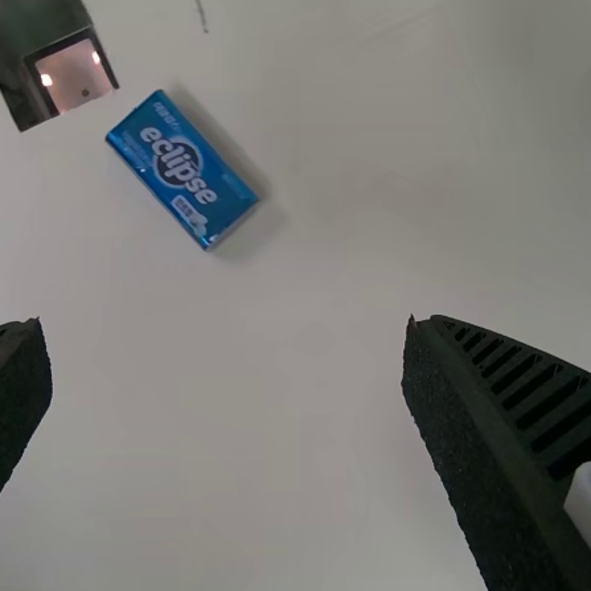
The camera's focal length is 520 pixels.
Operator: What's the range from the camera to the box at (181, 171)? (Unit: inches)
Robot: Approx. 10 inches
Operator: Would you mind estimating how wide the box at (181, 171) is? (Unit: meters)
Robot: Approx. 0.04 meters
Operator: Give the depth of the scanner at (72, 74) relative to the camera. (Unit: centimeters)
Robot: Approx. 27 centimeters
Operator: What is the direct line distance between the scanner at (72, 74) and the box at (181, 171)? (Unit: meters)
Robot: Approx. 0.08 meters
